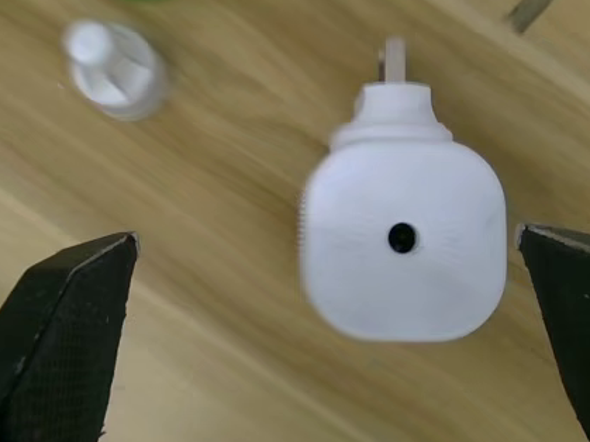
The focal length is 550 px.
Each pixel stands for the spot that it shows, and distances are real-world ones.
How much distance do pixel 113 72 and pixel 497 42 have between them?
0.14m

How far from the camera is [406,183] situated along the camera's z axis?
130 mm

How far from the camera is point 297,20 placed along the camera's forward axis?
19.3 centimetres

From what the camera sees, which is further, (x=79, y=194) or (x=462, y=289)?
(x=79, y=194)

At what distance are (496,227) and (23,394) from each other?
10.7cm

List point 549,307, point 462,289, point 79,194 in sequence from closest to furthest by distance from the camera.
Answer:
1. point 549,307
2. point 462,289
3. point 79,194

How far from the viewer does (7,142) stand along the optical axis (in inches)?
7.44

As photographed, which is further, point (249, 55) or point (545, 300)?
point (249, 55)

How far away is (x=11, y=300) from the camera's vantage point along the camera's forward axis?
0.228 ft

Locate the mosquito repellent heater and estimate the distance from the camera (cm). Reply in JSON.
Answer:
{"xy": [404, 237], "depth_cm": 13.1}

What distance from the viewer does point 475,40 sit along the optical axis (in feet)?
0.64

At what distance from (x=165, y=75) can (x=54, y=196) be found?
0.188 feet

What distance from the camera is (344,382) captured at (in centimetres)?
19.2

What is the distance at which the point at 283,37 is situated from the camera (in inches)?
7.58

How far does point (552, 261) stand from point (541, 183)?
11.3cm

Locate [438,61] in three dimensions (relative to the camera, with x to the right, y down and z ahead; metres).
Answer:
(0.052, -0.057, 0.195)

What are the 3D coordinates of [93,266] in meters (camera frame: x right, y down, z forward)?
(-0.030, 0.007, 0.081)

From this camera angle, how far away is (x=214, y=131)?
0.628ft
